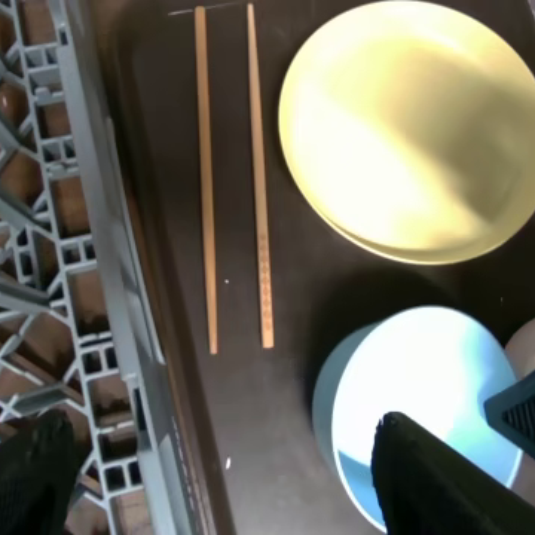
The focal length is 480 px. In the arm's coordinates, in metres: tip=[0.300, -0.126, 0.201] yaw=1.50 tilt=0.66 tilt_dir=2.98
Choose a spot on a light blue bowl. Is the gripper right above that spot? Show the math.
Light blue bowl: pixel (418, 366)
Going straight down, the gripper lands at: (191, 388)
Gap right in the picture ≈ 0.128 m
Gap up in the picture ≈ 0.015 m
Picture right, in the arm's axes = (cos(yaw), sin(yaw)) = (cos(1.50), sin(1.50)) = (0.071, 0.997)
Picture up, in the arm's axes = (-sin(yaw), cos(yaw)) = (-0.997, 0.071)
Move = gap right × picture right + gap up × picture up = 0.128 × (0.071, 0.997) + 0.015 × (-0.997, 0.071) = (-0.006, 0.129) m
Target = tip + move = (0.300, -0.126) + (-0.006, 0.129) = (0.294, 0.003) m
Length of the move = √((-0.006)² + 0.129²) = 0.129 m
Lined up (within 0.02 m)? 0.129 ≥ 0.02, so no
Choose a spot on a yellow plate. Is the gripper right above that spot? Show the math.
Yellow plate: pixel (415, 127)
Going straight down, the gripper lands at: (191, 388)
Gap right in the picture ≈ 0.152 m
Gap up in the picture ≈ 0.178 m
Picture right, in the arm's axes = (cos(yaw), sin(yaw)) = (cos(1.50), sin(1.50)) = (0.071, 0.997)
Picture up, in the arm's axes = (-sin(yaw), cos(yaw)) = (-0.997, 0.071)
Move = gap right × picture right + gap up × picture up = 0.152 × (0.071, 0.997) + 0.178 × (-0.997, 0.071) = (-0.167, 0.164) m
Target = tip + move = (0.300, -0.126) + (-0.167, 0.164) = (0.133, 0.038) m
Length of the move = √((-0.167)² + 0.164²) = 0.234 m
Lined up (within 0.02 m)? 0.234 ≥ 0.02, so no
